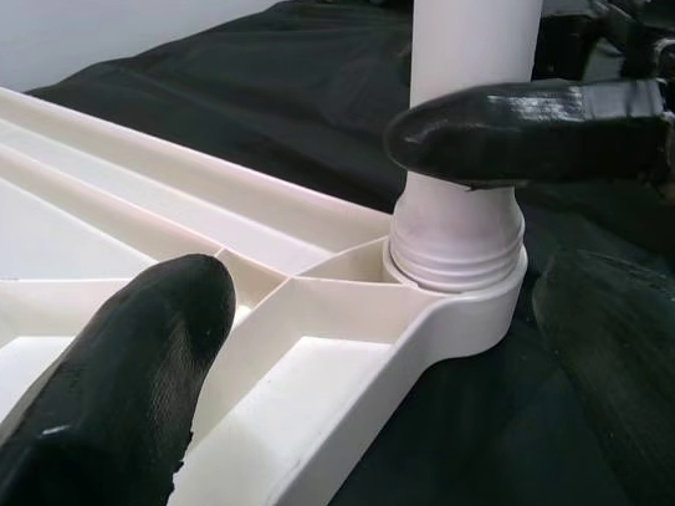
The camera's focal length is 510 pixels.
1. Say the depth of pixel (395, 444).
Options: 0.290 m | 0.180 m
0.180 m
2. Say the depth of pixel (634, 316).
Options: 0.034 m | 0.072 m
0.072 m
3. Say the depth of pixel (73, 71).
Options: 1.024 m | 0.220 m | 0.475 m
0.475 m
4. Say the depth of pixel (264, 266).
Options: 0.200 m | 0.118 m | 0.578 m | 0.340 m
0.200 m
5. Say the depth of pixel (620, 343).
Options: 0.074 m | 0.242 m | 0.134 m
0.074 m
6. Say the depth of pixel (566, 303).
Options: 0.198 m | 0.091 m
0.091 m
